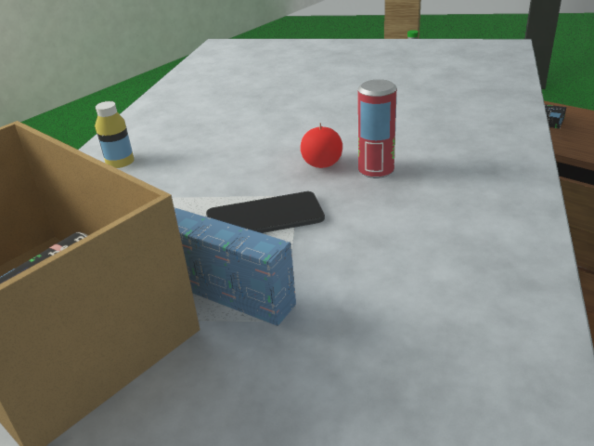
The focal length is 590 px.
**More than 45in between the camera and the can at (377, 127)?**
No.

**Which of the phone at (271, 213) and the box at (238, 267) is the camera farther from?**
The phone, it's more distant.

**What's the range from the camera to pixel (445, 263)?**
Its depth is about 27.4in.

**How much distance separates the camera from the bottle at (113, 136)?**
Close to 36.2in.

